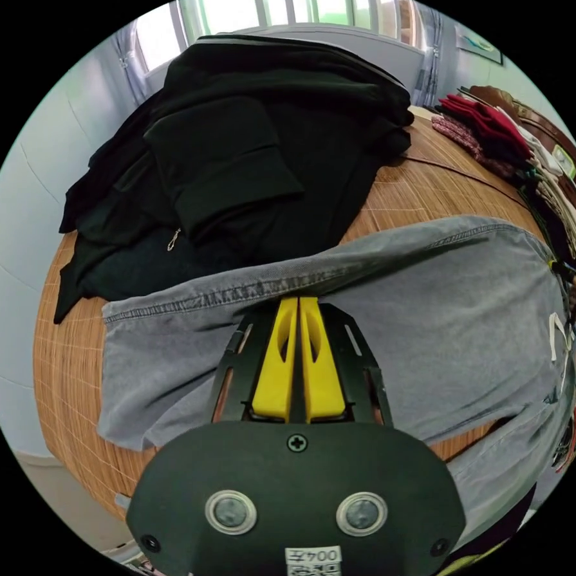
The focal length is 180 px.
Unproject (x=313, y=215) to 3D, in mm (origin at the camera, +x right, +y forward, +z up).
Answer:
(33, 237, 99)

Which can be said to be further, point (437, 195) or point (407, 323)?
point (437, 195)

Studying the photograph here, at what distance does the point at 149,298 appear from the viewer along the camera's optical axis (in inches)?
7.57

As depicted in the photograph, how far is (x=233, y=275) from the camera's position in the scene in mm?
177

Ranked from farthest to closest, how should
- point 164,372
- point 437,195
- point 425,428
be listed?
point 437,195, point 164,372, point 425,428

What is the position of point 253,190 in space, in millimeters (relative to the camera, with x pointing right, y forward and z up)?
(-47, 224, 130)

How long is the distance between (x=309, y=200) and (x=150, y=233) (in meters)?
0.29

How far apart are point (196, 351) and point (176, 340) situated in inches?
1.59

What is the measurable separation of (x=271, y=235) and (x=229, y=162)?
0.15 metres

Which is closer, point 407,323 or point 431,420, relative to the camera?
point 431,420

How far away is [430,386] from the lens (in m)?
0.16

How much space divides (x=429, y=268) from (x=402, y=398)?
0.640 feet

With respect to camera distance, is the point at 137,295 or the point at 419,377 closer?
the point at 419,377

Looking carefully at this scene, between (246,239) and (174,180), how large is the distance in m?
0.20

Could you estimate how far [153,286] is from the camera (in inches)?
8.93

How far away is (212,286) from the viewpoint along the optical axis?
181 millimetres

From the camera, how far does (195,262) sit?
0.718 feet

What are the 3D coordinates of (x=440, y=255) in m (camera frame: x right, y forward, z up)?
(0.250, 0.233, 0.059)

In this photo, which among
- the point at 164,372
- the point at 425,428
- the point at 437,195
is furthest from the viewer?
the point at 437,195

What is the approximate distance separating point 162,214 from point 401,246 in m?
0.38

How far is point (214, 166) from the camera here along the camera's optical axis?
242 millimetres

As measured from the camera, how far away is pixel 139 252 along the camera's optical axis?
26.6cm

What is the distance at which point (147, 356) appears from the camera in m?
0.20
